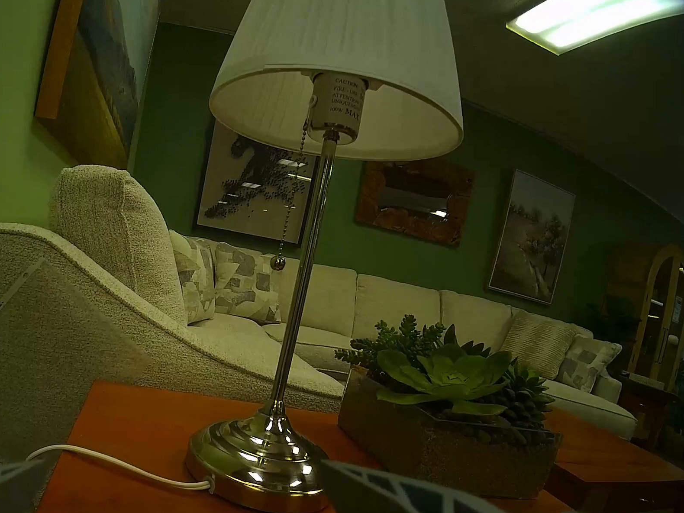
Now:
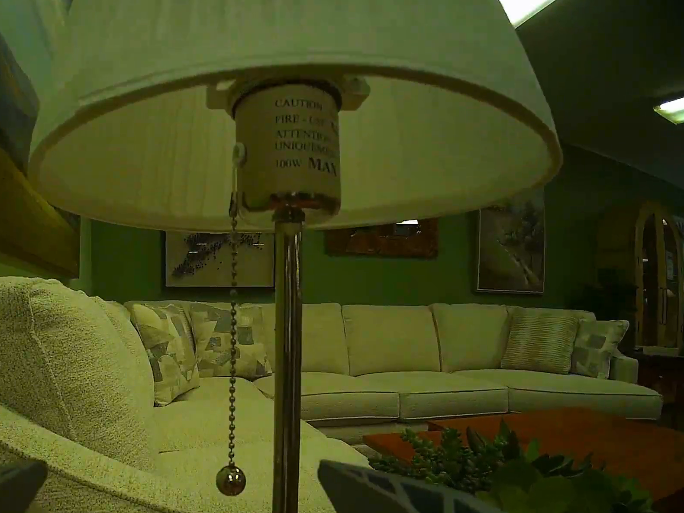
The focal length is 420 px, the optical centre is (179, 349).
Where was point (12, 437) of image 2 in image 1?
[101, 278]
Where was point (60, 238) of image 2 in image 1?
[115, 157]
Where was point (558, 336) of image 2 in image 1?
[553, 344]
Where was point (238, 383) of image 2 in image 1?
[249, 324]
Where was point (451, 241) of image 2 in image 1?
[474, 236]
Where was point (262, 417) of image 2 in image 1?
[266, 349]
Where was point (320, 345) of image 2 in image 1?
[330, 306]
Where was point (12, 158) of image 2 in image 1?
[97, 75]
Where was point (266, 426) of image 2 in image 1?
[268, 355]
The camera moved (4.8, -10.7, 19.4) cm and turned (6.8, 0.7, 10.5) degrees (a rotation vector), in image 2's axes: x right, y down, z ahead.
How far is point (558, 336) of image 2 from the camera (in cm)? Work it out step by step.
In image 1: (553, 344)
Lens distortion: too large to triangulate
Estimated depth ≈ 233.7 cm
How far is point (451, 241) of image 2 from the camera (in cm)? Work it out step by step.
In image 1: (474, 236)
Lens distortion: too large to triangulate
Estimated depth ≈ 295.1 cm
